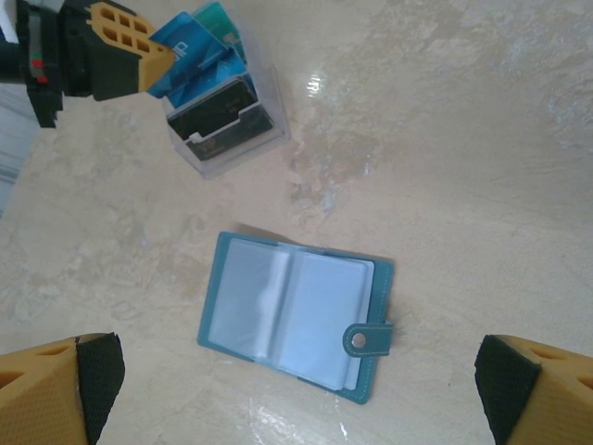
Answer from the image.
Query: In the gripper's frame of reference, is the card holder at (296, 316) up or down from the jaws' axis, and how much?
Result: down: 13 cm
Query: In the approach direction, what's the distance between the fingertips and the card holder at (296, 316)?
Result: 16 cm
